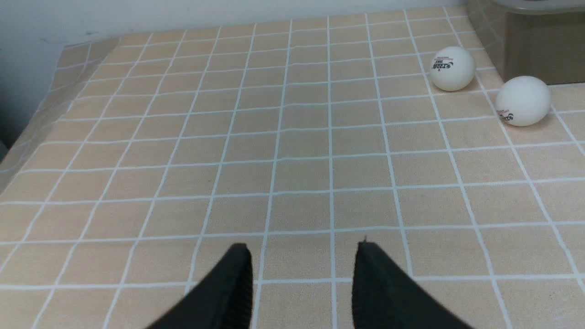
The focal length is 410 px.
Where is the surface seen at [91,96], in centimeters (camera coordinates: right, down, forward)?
(-22.6, -8.2, 46.3)

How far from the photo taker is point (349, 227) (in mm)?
291

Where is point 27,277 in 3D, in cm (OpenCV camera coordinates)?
(-18.6, 7.5, 28.9)

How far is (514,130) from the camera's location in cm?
34.5

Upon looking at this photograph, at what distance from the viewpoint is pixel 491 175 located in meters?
0.312

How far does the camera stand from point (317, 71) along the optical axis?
448 mm

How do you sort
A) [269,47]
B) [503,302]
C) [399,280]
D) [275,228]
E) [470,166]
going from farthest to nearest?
[269,47]
[470,166]
[275,228]
[503,302]
[399,280]

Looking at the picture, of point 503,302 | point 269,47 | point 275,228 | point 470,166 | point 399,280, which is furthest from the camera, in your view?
point 269,47

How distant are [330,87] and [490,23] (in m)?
0.160

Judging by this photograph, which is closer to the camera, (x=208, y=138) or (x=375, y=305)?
(x=375, y=305)

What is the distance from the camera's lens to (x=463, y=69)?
36.9 cm

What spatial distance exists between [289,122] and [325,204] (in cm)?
11.0

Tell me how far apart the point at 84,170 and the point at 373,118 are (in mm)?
263

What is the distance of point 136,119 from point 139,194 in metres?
0.112

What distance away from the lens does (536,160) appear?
318mm

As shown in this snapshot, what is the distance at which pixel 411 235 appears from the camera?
0.281m

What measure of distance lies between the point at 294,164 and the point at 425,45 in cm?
23.0

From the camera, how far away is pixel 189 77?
469 mm

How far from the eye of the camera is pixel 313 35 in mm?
509

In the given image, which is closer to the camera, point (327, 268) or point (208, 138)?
point (327, 268)

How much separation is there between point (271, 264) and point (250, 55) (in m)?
0.293

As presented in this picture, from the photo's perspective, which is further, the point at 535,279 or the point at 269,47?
the point at 269,47

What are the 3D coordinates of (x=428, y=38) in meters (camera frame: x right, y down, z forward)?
(0.152, -0.149, 0.470)
